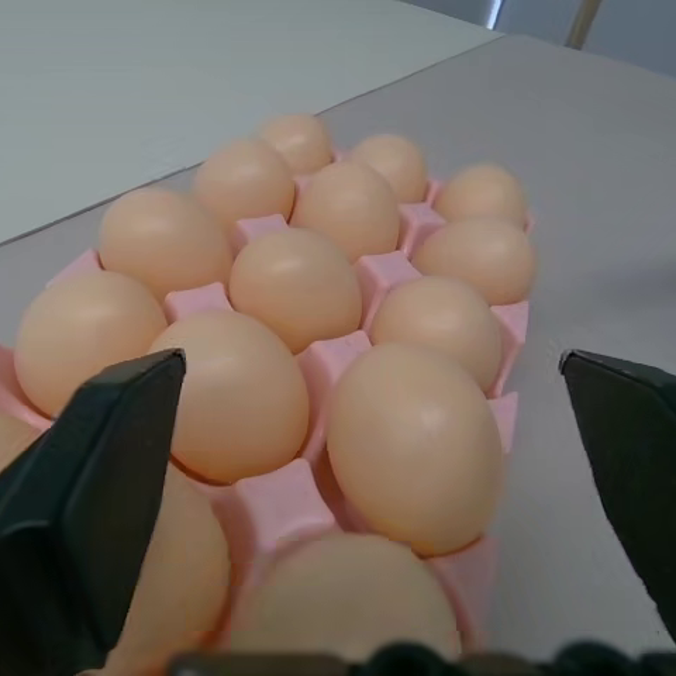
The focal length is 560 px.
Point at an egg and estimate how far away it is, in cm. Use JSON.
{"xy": [351, 595], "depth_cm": 9.8}
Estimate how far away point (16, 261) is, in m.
0.211
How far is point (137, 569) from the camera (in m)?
0.076
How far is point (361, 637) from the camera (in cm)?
9.1
